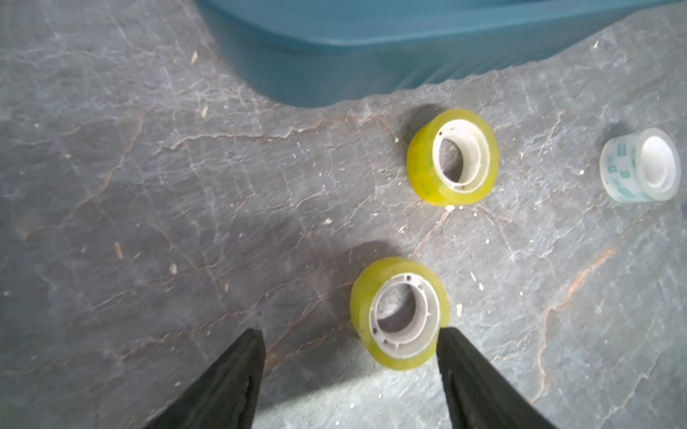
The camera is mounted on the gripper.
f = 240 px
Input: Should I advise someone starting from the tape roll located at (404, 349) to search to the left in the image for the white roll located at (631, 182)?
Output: No.
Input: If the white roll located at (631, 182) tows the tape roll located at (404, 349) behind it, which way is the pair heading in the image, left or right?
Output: Right.
